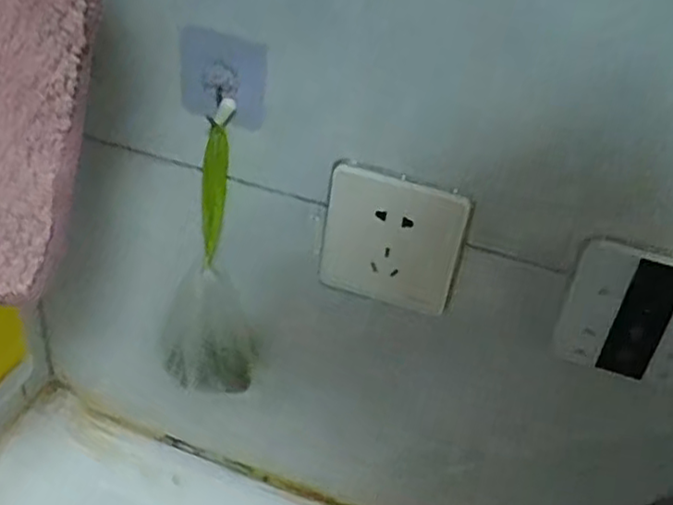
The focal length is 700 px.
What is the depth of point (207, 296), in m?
0.49
